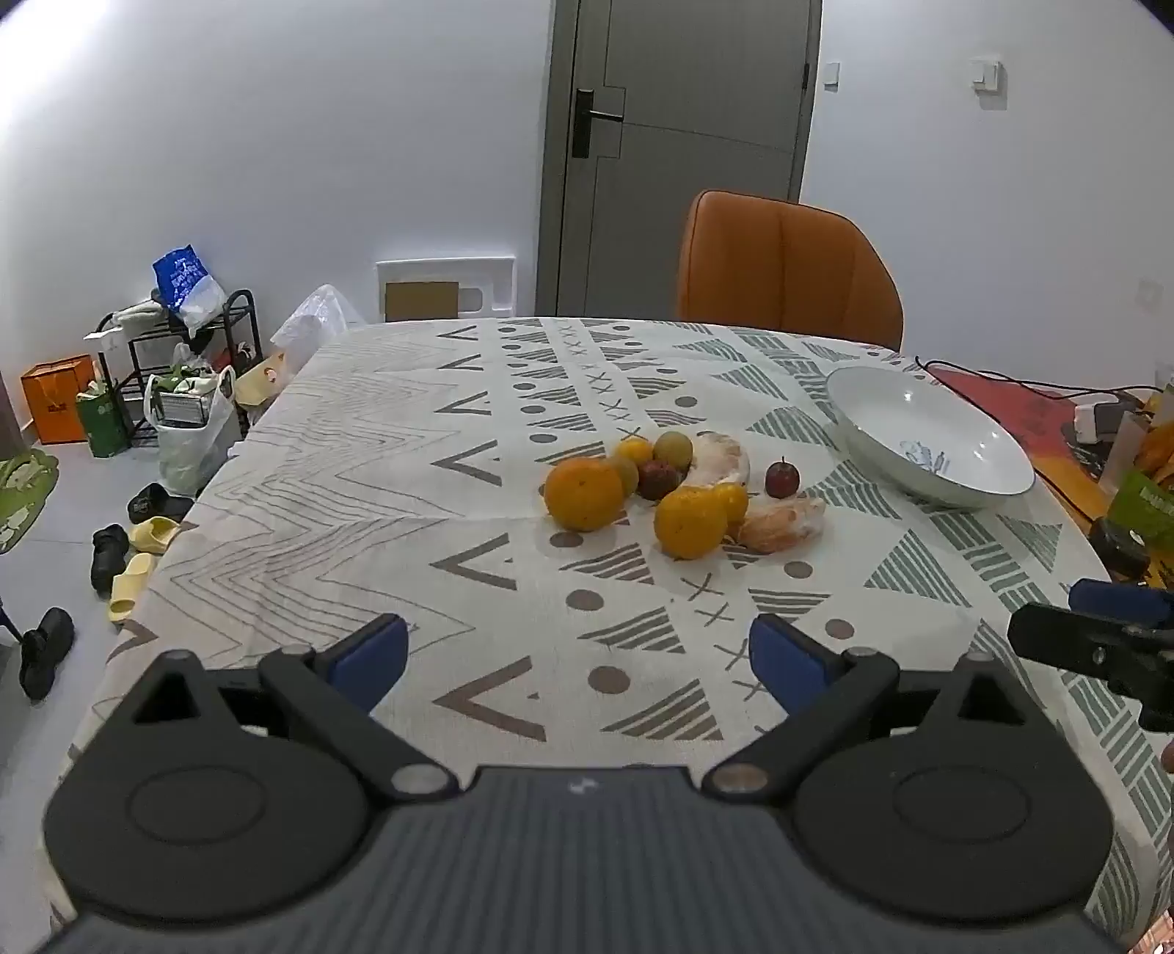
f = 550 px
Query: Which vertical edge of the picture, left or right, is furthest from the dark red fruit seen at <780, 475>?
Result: Left
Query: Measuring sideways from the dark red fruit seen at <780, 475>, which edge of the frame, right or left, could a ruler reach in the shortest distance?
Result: Right
